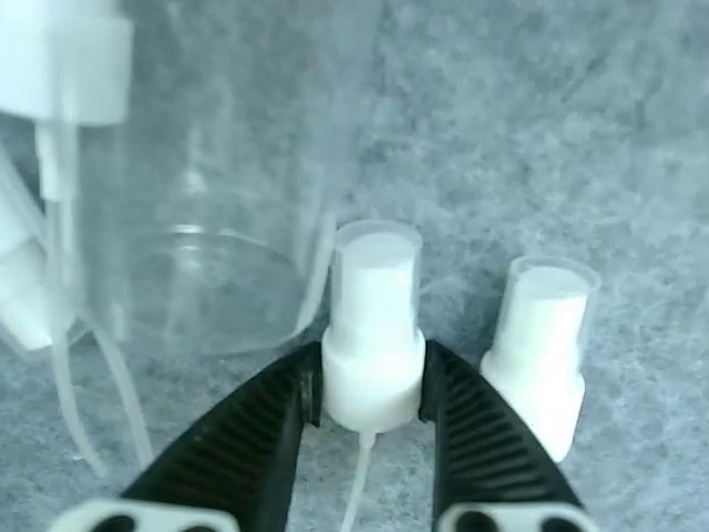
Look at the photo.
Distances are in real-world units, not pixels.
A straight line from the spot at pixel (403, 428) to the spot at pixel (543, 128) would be 3.3 in long.
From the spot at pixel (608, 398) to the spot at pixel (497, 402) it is 1.7 in.
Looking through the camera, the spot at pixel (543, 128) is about 3.7 in away.
